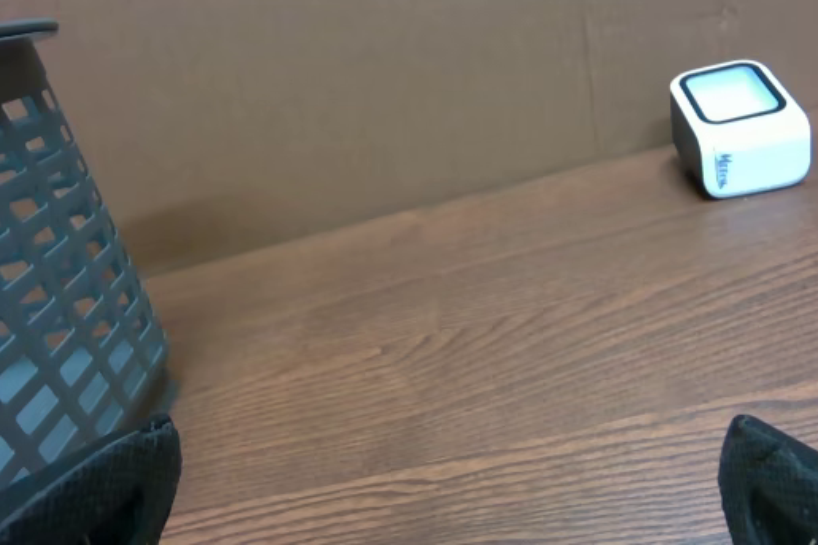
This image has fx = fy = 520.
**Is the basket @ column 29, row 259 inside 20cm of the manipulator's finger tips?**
Nope

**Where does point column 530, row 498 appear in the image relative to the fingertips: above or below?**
Below

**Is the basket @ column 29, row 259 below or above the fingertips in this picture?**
Above

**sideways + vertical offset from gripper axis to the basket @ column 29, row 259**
Left 24.0cm, down 5.7cm

